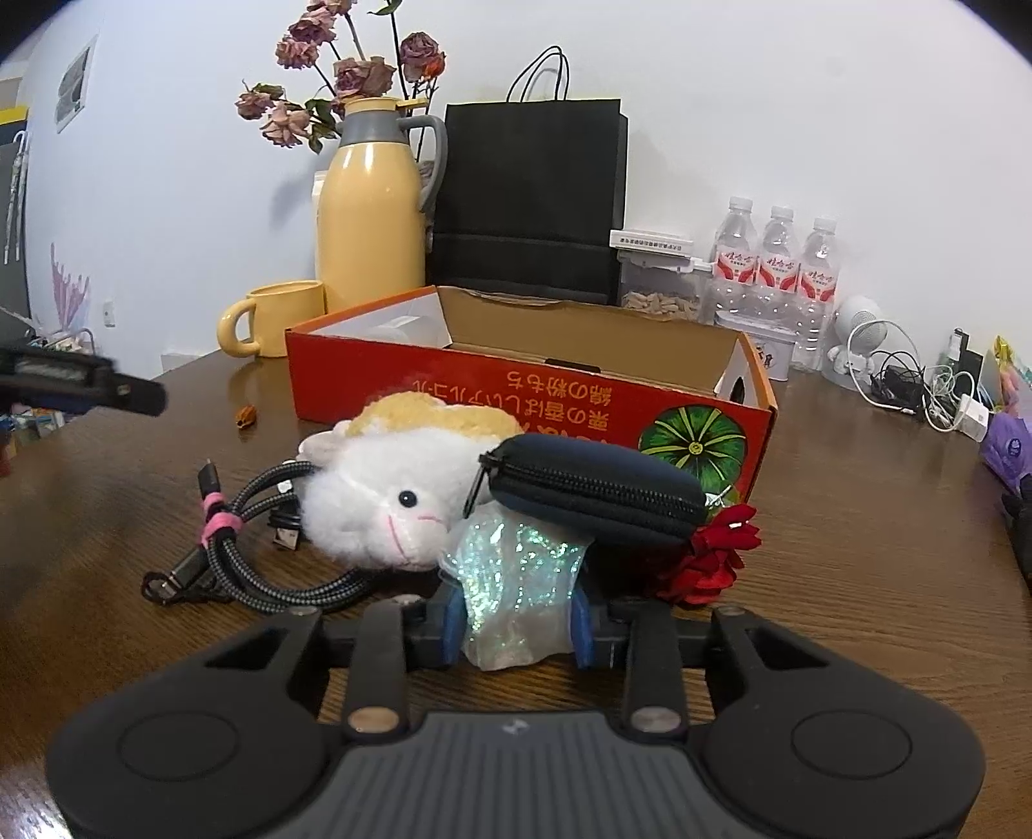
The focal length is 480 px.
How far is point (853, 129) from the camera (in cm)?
43.4
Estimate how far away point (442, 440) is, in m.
0.187
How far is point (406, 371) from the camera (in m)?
0.288
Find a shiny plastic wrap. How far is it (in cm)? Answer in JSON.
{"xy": [514, 563], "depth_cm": 13.3}
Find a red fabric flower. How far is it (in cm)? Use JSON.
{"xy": [704, 572], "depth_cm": 18.1}
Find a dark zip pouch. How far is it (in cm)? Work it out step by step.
Pixel: (611, 494)
Edge pixels: (582, 532), (600, 442)
Apparent span = sqrt((600 - 582)^2 + (532 - 442)^2) = 92 px
Real span: about 2.6 cm
Distance from the camera = focal length * real span / apparent span = 480 * 2.6 / 92 = 13.6 cm
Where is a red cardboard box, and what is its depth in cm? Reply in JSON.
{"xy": [696, 417], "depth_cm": 23.6}
